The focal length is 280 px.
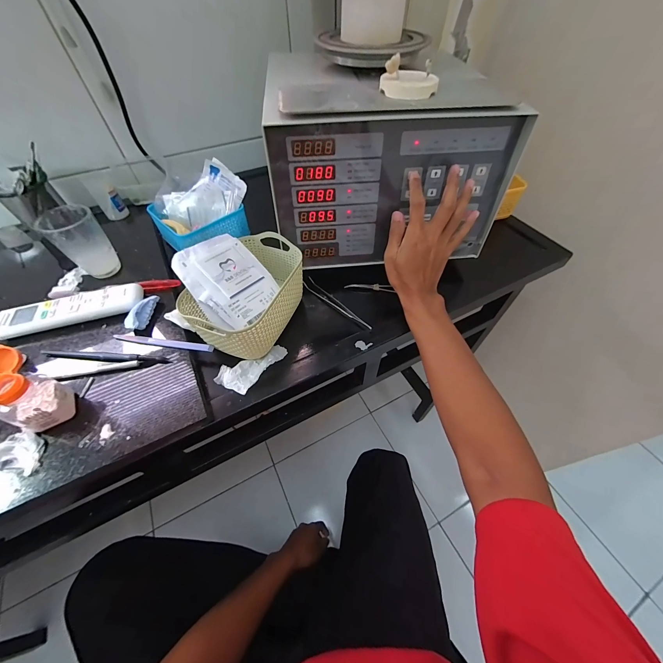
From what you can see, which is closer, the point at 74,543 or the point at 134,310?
the point at 134,310

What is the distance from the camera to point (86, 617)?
41.5 cm

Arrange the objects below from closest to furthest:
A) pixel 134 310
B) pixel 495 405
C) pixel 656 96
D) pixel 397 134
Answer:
1. pixel 495 405
2. pixel 397 134
3. pixel 134 310
4. pixel 656 96

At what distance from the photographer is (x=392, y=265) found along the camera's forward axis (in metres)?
0.40

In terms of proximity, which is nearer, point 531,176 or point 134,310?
point 134,310

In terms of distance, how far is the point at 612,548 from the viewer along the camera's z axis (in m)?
0.84

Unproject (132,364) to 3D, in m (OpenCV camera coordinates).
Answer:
(-0.252, 0.042, 0.355)

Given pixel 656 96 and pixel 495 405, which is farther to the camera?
pixel 656 96

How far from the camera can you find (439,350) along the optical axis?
0.35 metres

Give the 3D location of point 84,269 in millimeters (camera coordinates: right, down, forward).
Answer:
(-389, -98, 442)

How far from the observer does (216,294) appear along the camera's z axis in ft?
1.19

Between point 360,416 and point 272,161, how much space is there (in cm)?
92.3

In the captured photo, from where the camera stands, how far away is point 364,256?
1.488 ft

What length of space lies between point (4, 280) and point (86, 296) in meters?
0.49

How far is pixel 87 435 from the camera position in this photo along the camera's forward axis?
310 mm

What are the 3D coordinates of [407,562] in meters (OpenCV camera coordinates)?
(0.138, 0.421, 0.512)

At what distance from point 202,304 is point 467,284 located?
17.63 inches

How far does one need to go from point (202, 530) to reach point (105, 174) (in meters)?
1.01

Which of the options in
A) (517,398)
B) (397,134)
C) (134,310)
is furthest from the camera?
(517,398)

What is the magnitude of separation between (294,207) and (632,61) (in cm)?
76.6

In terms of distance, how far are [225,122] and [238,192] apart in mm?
294

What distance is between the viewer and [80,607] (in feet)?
1.35

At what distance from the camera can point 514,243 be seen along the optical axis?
1.826ft
